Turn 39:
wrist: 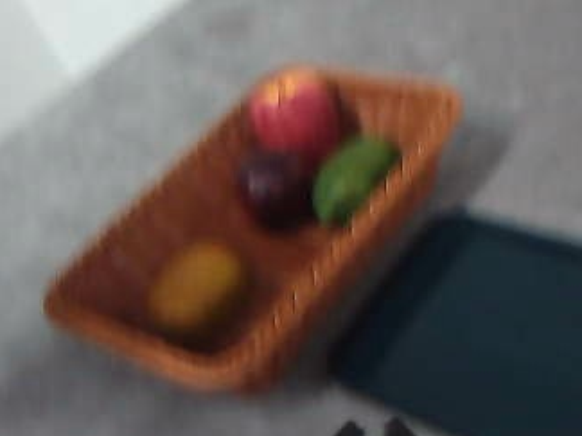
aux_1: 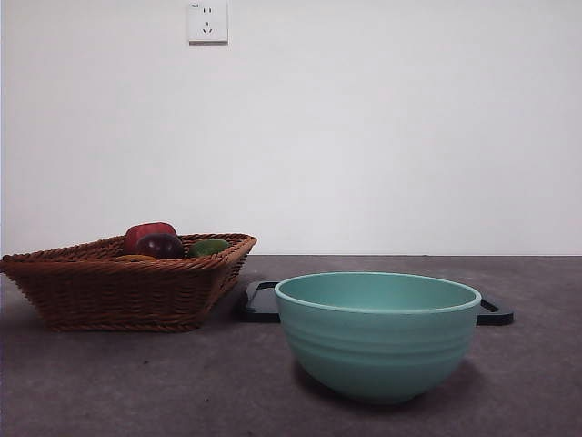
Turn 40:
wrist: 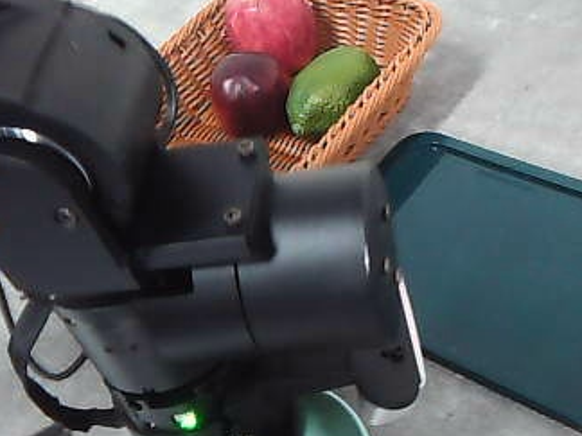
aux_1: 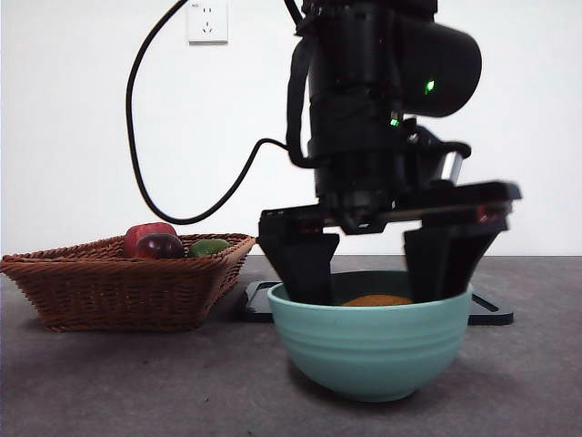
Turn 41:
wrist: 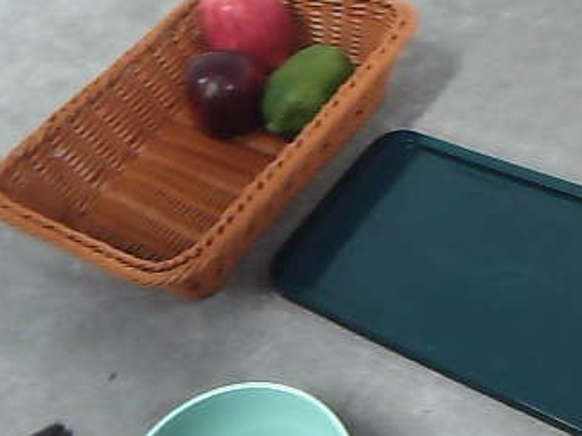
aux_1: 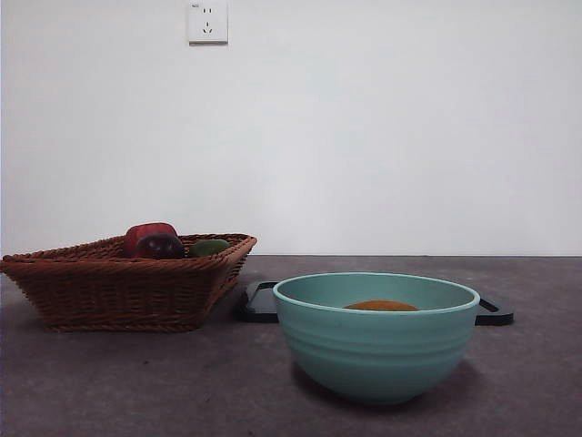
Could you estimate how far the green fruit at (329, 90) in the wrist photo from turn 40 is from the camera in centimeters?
Somewhere near 56.4 centimeters.
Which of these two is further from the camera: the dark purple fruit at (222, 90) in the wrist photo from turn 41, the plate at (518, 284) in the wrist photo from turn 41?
Looks like the dark purple fruit.
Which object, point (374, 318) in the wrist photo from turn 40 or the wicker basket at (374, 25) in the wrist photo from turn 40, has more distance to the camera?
My answer is the wicker basket at (374, 25) in the wrist photo from turn 40.
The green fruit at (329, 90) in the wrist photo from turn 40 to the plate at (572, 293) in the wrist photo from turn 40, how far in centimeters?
Roughly 21.6 centimeters in a straight line.
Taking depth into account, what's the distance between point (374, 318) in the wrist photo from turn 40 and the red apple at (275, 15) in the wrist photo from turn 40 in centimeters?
About 41.2 centimeters, straight-line.
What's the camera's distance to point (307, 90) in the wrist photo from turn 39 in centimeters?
Depth: 62.4 centimeters.
